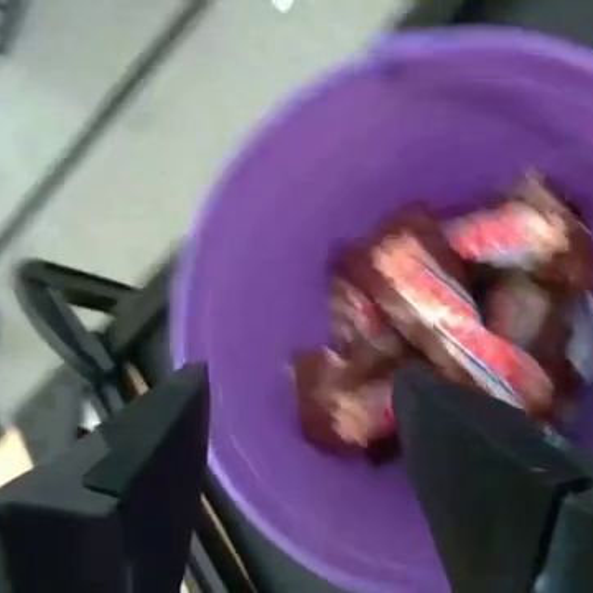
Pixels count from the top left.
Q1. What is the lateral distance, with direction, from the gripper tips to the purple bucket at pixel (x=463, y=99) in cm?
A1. right 5.2 centimetres

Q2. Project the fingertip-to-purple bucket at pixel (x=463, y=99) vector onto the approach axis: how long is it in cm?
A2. about 7.3 centimetres

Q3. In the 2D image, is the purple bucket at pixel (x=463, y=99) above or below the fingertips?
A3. above

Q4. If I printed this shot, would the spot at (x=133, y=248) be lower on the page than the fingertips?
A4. no

